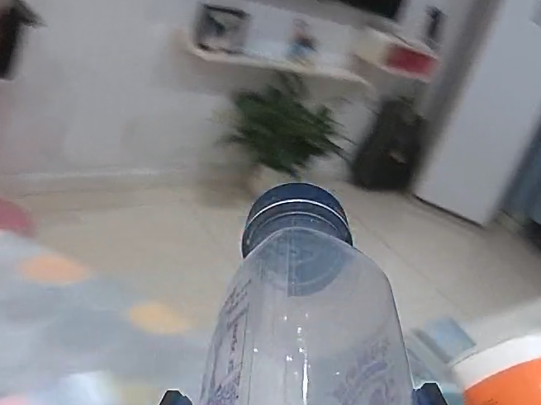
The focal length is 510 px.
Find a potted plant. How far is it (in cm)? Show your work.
Position in the image: (278, 131)
Endpoints: (242, 151), (325, 105)
Size in pixels = √((325 − 242)² + (151 − 105)²) = 95 px
Physical size ≈ 40.2 cm
Depth = focal length × physical size / size in pixels = 510 × 40.2 / 95 = 215.8 cm
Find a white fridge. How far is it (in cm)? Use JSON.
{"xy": [490, 128], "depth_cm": 248.0}
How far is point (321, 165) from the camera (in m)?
2.592
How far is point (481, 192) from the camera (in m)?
2.669
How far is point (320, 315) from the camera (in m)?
0.121
